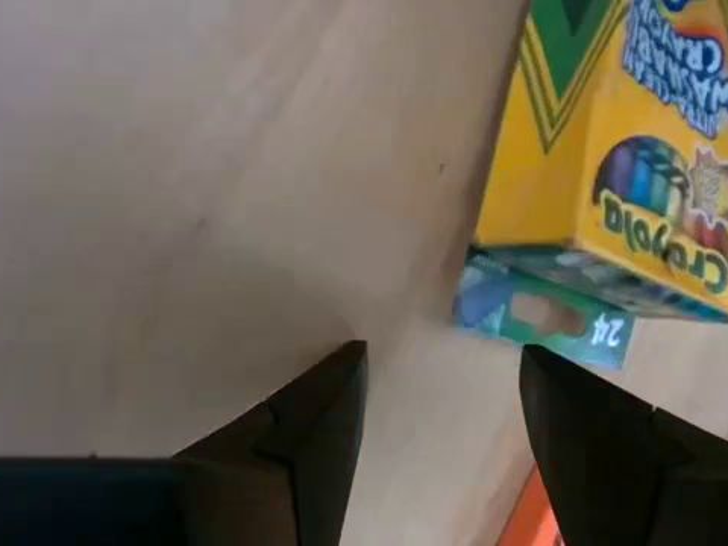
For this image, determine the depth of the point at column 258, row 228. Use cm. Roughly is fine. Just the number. 9
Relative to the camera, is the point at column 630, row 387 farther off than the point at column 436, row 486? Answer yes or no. yes
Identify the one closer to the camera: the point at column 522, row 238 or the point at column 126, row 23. point at column 126, row 23
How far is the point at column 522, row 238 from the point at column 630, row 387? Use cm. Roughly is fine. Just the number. 10
